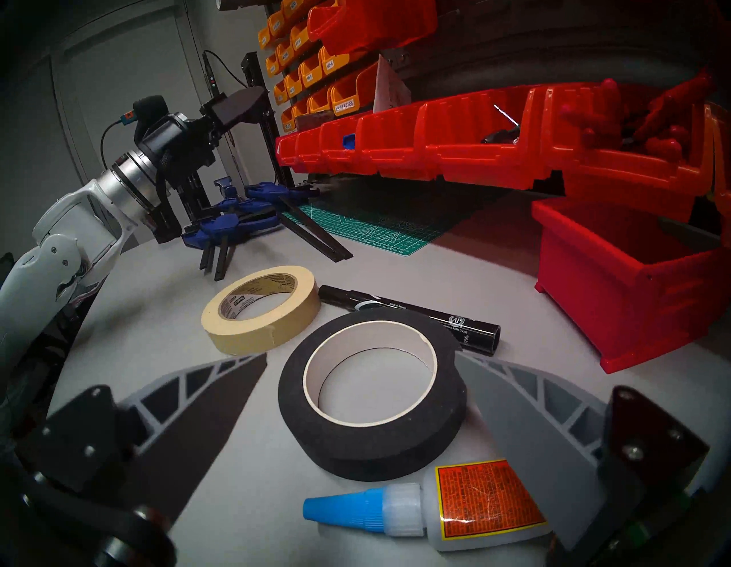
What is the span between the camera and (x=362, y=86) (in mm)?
435

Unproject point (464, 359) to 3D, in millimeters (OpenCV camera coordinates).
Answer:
(39, 29, 102)

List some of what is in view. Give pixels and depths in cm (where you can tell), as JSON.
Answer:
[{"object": "black marker", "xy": [477, 333], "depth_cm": 17.9}, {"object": "cream roll", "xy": [256, 313]}, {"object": "black roll", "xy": [372, 431], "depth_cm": 12.7}, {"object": "glue bottle", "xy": [455, 514], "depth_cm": 9.2}]

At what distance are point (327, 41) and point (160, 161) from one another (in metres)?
0.26

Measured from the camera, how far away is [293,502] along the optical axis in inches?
4.96

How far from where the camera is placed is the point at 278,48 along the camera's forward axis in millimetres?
580

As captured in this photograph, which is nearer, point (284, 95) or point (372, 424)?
point (372, 424)

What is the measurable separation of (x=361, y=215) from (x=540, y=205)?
334 millimetres

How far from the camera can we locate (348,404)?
171 millimetres

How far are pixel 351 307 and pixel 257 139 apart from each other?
2154 mm

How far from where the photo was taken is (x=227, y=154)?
2.07 m

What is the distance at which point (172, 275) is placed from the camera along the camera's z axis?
44.5cm

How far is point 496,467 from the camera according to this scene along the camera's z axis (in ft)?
0.34

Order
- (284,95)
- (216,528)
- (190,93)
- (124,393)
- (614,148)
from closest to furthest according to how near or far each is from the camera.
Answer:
(216,528) → (614,148) → (124,393) → (284,95) → (190,93)

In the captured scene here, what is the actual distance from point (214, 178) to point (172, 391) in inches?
95.72

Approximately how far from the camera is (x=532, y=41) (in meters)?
0.26

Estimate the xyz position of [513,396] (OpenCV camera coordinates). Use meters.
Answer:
(0.044, 0.033, 0.074)

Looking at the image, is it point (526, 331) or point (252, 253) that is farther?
point (252, 253)
